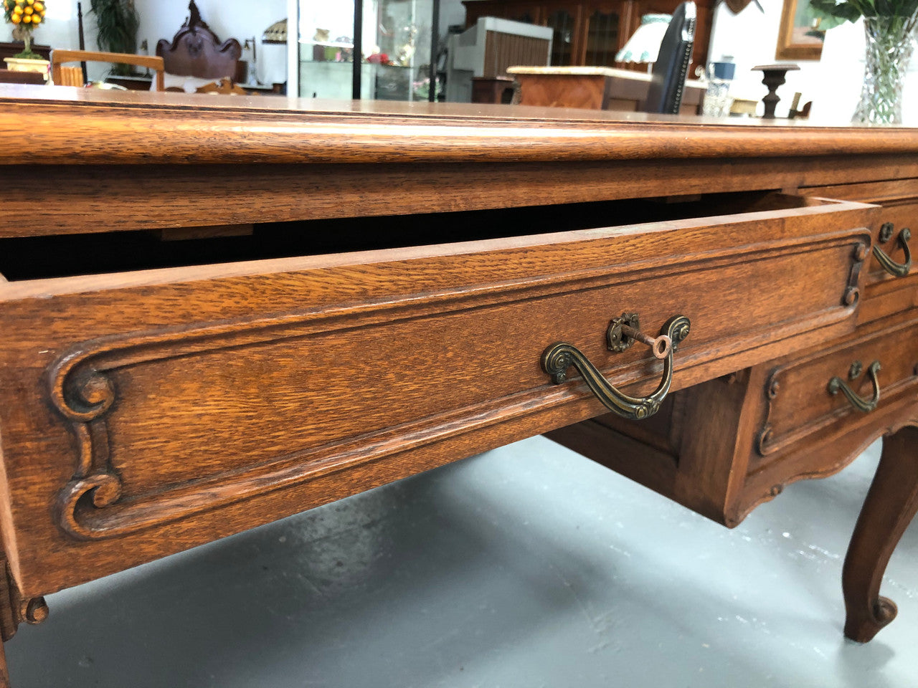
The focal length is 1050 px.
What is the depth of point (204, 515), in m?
1.750
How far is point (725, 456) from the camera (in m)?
2.169
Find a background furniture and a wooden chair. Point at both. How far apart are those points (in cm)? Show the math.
Background furniture: pixel (596, 89), depth ≈ 447.6 cm
Wooden chair: pixel (105, 59), depth ≈ 422.6 cm
Difference across the image ≈ 200.3 cm
Depth difference = 447.6 − 422.6 = 25.0 cm
Total distance = √(difference across the image² + depth difference²) = √(200.3² + 25.0²) = 201.9 cm
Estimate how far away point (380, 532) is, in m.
2.684
